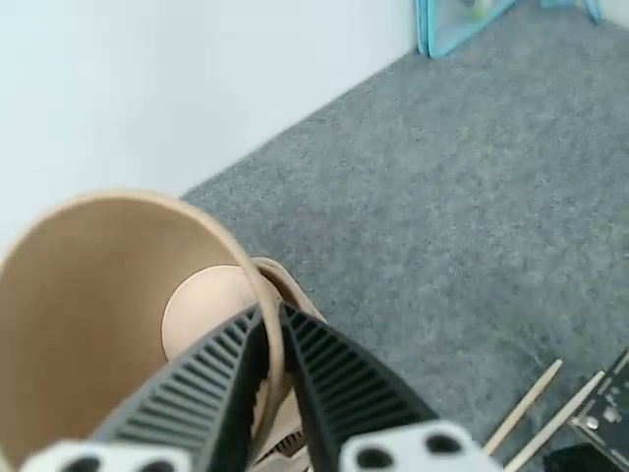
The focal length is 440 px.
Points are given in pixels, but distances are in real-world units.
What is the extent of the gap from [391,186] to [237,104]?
169mm

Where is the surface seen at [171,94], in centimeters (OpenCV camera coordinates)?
(-12.1, -12.4, 38.2)

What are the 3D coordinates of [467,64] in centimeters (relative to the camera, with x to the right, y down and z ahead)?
(15.9, -17.9, 45.7)

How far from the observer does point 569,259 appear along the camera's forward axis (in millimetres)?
341

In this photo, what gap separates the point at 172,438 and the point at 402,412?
0.137 ft

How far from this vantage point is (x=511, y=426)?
11.55 inches

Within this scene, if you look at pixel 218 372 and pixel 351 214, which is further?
pixel 351 214

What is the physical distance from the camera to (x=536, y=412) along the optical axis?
11.69 inches

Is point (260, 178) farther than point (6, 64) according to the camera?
Yes

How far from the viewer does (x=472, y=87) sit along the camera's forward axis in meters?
0.440

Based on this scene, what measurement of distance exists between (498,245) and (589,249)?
65 mm

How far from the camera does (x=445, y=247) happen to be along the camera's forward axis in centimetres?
36.0

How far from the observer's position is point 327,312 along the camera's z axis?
34.9cm

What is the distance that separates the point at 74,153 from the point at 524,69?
42.2cm

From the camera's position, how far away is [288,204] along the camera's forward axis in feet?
1.334

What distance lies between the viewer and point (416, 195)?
389mm

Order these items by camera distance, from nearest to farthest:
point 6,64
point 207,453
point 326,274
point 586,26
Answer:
point 207,453 → point 6,64 → point 326,274 → point 586,26
